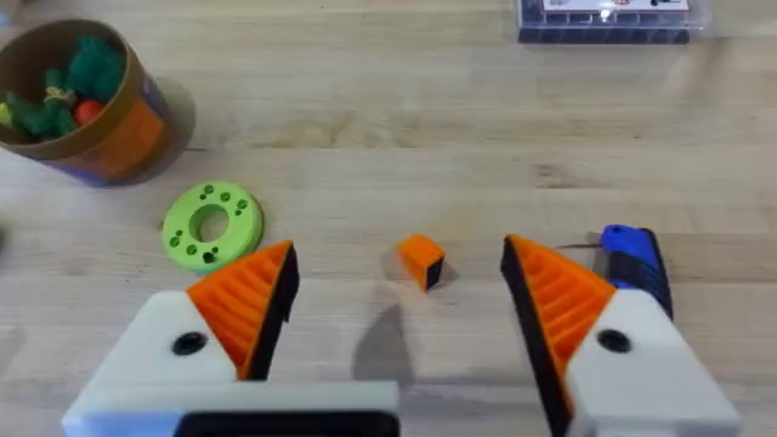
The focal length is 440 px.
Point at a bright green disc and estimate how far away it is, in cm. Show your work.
Pixel: (209, 225)
Edges: (164, 247), (258, 200)
Size in the image = sqrt((258 - 164)**2 + (247 - 200)**2) = 105 px
Physical size ~ 9.4 cm
Distance from the camera = focal length * physical size / size in the image = 440 * 9.4 / 105 = 39.4 cm
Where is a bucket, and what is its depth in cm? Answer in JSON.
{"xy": [122, 134], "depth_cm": 40.7}
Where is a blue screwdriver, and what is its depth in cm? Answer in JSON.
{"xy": [631, 254], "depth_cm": 37.7}
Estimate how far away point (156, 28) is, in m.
0.531
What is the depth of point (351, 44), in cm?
51.0
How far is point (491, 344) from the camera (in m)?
0.387
